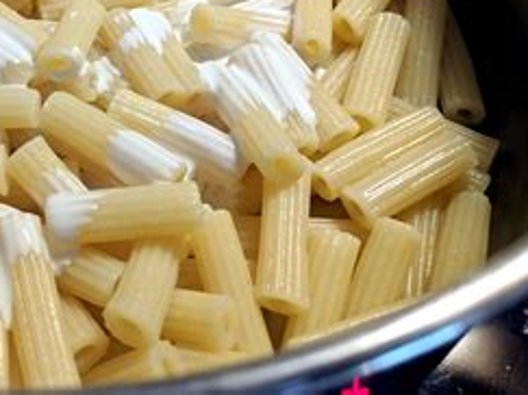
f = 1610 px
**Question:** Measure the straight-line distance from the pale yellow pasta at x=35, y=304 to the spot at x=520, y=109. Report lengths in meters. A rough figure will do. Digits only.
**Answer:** 0.17

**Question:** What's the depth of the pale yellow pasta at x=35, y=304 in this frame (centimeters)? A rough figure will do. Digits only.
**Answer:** 41

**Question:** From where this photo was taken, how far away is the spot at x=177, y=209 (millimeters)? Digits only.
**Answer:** 421

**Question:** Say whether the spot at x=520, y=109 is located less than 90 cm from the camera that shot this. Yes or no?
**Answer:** Yes

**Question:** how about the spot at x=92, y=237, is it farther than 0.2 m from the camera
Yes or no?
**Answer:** Yes

